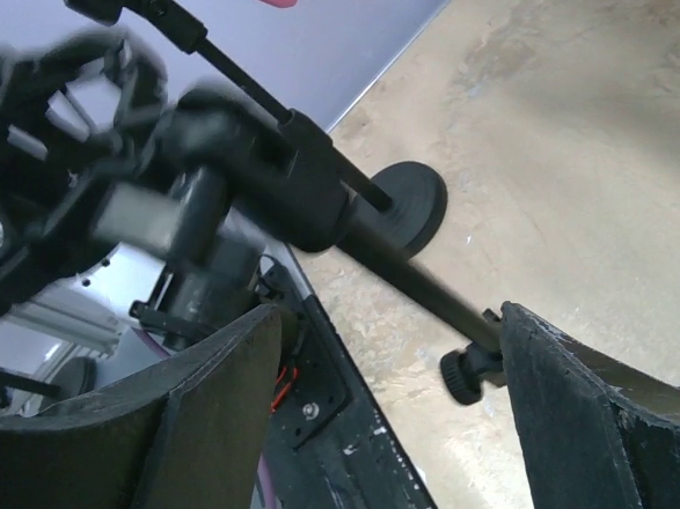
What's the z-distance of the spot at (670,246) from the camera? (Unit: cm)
About 30.0 cm from the camera.
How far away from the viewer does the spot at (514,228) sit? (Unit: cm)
Maybe 38.7 cm.
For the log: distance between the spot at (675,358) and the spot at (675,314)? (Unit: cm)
Somewhere around 2.7 cm.
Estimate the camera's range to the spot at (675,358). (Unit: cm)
27.2 cm or so.
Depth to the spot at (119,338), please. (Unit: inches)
Roughly 28.4 in.
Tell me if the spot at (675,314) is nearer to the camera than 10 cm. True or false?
False.
